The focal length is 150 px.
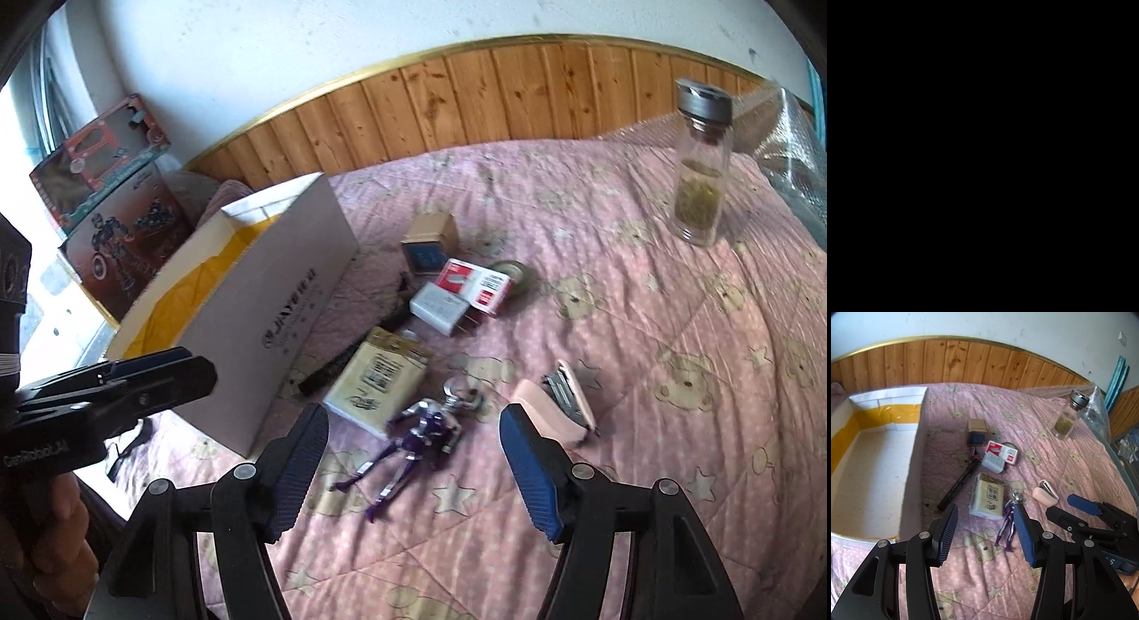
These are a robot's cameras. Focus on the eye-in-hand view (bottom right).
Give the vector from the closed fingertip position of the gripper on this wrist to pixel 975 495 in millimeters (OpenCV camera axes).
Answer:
(-15, 11, 108)

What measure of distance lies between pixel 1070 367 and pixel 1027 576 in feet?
2.960

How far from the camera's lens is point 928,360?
1.513ft

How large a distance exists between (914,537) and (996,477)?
250mm

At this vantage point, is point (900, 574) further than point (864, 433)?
No

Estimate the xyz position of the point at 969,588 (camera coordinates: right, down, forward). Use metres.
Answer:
(-0.024, 0.185, 0.162)

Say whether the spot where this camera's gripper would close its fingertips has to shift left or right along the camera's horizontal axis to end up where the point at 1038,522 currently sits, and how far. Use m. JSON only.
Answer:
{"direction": "right", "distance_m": 0.036}

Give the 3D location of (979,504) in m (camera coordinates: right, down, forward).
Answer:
(-0.009, 0.061, 0.223)

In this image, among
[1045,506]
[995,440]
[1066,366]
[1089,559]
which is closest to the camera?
[1089,559]

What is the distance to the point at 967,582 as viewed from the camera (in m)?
0.169

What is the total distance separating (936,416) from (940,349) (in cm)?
33.7

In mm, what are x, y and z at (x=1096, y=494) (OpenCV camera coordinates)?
(334, 85, 338)

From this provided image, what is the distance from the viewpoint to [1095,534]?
0.327ft

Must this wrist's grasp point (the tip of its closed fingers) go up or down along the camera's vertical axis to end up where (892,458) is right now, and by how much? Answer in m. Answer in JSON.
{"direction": "up", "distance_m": 0.055}

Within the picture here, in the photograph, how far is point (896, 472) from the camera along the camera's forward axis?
0.854ft

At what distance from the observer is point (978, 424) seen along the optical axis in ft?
1.103

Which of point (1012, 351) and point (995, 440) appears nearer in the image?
point (995, 440)

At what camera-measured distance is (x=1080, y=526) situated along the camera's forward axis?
4.60 inches

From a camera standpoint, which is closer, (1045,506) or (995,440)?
(1045,506)

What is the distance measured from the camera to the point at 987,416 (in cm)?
44.6

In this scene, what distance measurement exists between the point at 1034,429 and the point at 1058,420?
11.0 centimetres

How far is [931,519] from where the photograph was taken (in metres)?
0.224

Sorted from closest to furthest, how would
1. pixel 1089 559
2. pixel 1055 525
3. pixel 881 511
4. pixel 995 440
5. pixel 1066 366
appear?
pixel 1089 559, pixel 881 511, pixel 1055 525, pixel 995 440, pixel 1066 366

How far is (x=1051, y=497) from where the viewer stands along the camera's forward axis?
285 mm

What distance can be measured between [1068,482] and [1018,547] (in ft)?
0.739

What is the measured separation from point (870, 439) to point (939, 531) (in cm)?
36.3

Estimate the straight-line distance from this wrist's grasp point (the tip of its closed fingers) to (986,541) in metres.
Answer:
0.126
